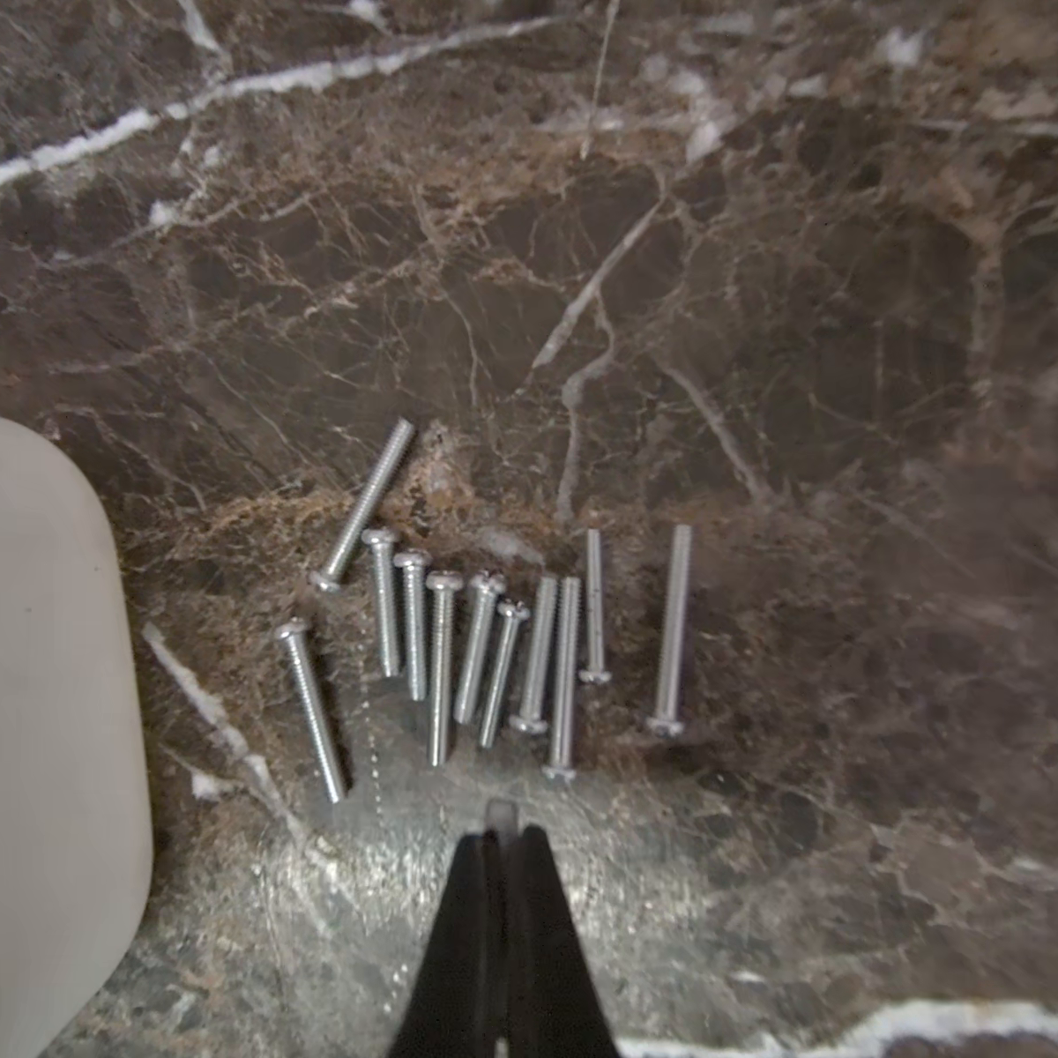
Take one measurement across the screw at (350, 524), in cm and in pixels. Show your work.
True size: about 4.3 cm
Edges: (320, 589), (402, 419)
Apparent size = sqrt((402 - 320)^2 + (589 - 419)^2) = 189 px
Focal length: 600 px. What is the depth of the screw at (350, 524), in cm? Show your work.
Depth = focal length * true size / apparent size = 600 * 4.3 / 189 = 13.7 cm
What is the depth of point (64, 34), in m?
0.164
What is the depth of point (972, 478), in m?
0.127
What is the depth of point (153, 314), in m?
0.159
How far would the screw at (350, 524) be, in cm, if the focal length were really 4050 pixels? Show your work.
Depth = focal length * true size / apparent size = 4050 * 4.3 / 189 = 92.1 cm
